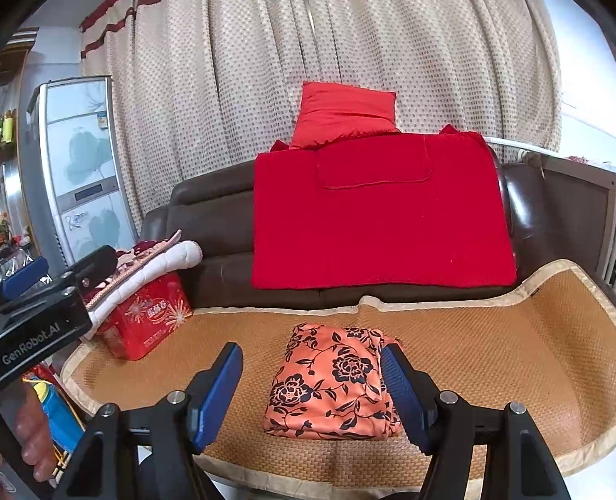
**From the viewpoint of this shot, is the red box at (144, 316) under 100 cm away? Reply YES or NO.**
YES

**Find the depth of the red blanket at (382, 218).**
77 cm

**Is the woven mat at (492, 349) less than 20 cm out from the lens? Reply YES or NO.**
NO

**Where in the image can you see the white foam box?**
I don't see the white foam box anywhere in the frame.

